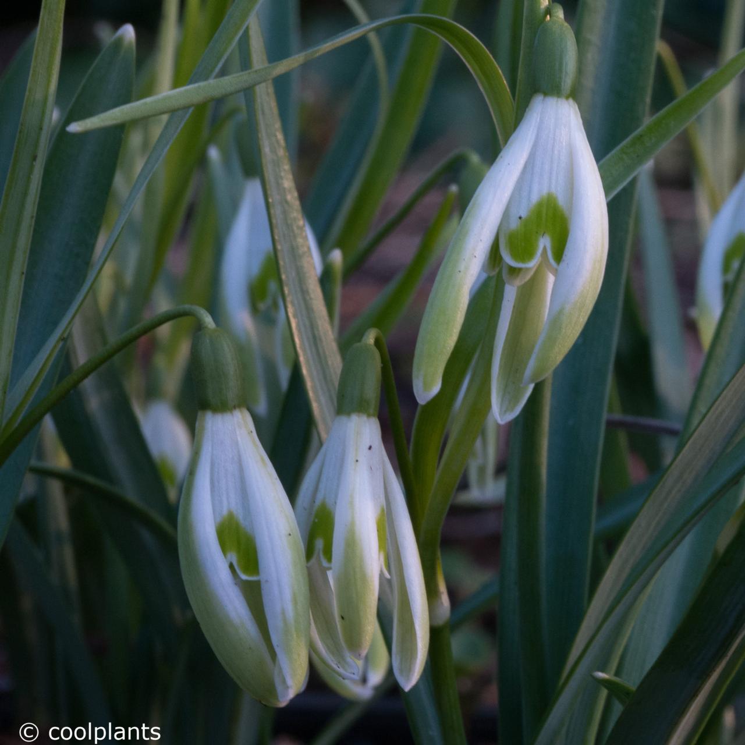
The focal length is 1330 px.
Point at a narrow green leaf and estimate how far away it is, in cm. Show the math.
Pixel: (274, 70)
Edge pixels: (71, 127), (492, 58)
Span in the image = sqrt((492 - 71)**2 + (127 - 58)**2) = 427 px
Real span ~ 3.8 cm
Distance = focal length * real span / span in the image = 1330 * 3.8 / 427 = 11.8 cm
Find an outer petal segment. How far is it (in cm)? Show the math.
Pixel: (468, 260)
Edge pixels: (415, 394), (535, 97)
Span in the image = sqrt((535 - 415)**2 + (394 - 97)**2) = 320 px
Real span ~ 2.6 cm
Distance = focal length * real span / span in the image = 1330 * 2.6 / 320 = 10.8 cm
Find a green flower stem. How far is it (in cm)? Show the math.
Pixel: (395, 415)
Edge pixels: (375, 329), (414, 508)
Span in the image = sqrt((414 - 375)**2 + (508 - 329)**2) = 183 px
Real span ~ 1.7 cm
Distance = focal length * real span / span in the image = 1330 * 1.7 / 183 = 12.4 cm
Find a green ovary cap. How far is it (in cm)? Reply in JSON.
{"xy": [555, 56], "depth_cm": 11.1}
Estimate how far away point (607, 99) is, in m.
0.15
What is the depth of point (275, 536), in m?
0.11
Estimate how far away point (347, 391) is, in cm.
11.6
